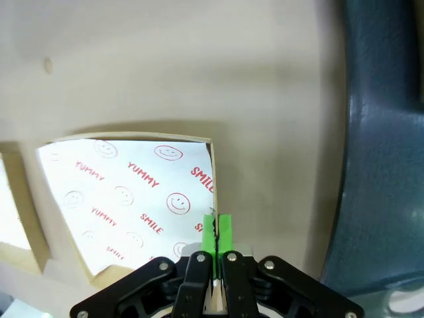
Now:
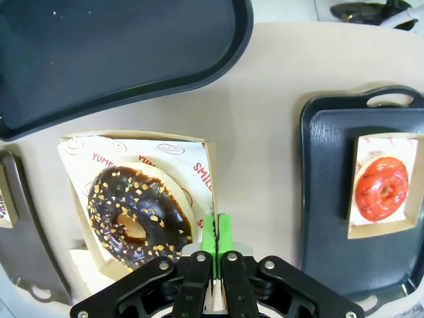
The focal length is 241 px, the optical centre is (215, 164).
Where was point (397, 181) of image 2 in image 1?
out of view
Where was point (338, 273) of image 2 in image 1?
[399, 229]
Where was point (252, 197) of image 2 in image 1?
[236, 17]
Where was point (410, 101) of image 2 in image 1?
out of view
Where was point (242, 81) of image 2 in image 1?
out of view
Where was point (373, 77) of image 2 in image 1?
out of view
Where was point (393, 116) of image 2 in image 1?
out of view
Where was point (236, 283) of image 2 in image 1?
on the gripper
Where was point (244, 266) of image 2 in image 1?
on the gripper
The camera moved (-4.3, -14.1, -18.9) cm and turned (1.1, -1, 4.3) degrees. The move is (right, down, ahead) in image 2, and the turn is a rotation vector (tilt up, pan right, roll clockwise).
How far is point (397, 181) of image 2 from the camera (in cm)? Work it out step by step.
Same point in image 1: out of view, so can't triangulate
Depth by eye ≈ 25.9 cm
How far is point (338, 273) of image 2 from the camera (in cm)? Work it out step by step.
Same point in image 1: (399, 229)
Lens distortion: too large to triangulate
Depth by eye ≈ 34.6 cm
